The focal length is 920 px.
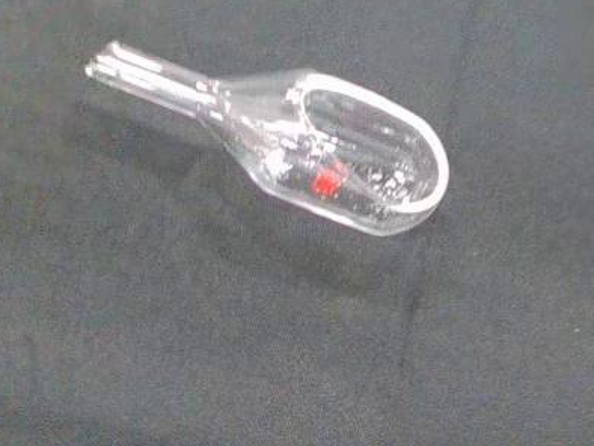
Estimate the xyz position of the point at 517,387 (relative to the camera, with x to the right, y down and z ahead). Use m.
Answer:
(0.058, 0.044, 0.240)

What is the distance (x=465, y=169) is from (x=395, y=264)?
44mm

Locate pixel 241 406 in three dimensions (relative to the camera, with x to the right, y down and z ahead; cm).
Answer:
(-1.4, 4.5, 22.9)

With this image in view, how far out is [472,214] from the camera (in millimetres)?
272

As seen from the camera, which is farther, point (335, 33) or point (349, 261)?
point (335, 33)

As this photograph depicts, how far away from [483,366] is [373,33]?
126 millimetres

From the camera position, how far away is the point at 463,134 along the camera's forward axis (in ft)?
0.951

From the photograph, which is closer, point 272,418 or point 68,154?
point 272,418

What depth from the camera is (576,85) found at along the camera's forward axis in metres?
0.309

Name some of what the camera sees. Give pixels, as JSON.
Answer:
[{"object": "clear scoop", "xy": [335, 169]}]

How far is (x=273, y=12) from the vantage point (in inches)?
12.27

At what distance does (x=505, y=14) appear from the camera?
326 mm

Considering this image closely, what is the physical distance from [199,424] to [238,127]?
85mm

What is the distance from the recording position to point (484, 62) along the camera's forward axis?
310 mm

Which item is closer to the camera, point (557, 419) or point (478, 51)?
point (557, 419)

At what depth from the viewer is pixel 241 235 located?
0.258 metres

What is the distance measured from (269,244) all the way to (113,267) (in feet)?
0.137

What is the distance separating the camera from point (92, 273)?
9.70 inches
